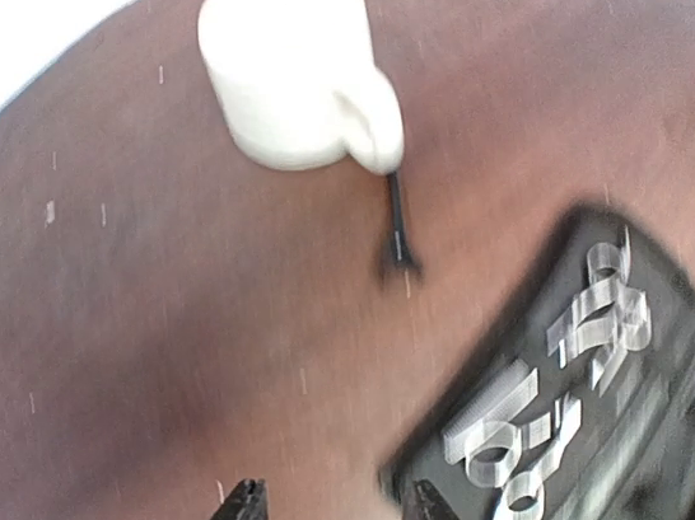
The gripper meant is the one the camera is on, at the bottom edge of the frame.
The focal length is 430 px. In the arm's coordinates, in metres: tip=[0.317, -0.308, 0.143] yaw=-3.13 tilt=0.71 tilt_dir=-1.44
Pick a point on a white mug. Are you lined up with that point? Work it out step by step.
White mug: pixel (307, 101)
Spot straight below the gripper: (358, 446)
Gap right in the picture ≈ -0.020 m
Gap up in the picture ≈ 0.166 m
Picture right, in the arm's axes = (cos(yaw), sin(yaw)) = (cos(-3.13), sin(-3.13)) = (-1.000, -0.012)
Picture up, in the arm's axes = (-sin(yaw), cos(yaw)) = (0.012, -1.000)
Move = gap right × picture right + gap up × picture up = -0.020 × (-1.000, -0.012) + 0.166 × (0.012, -1.000) = (0.022, -0.166) m
Target = tip + move = (0.317, -0.308) + (0.022, -0.166) = (0.339, -0.474) m
Length of the move = √(0.022² + (-0.166)²) = 0.167 m
Lined up (within 0.02 m)? 0.167 ≥ 0.02, so no
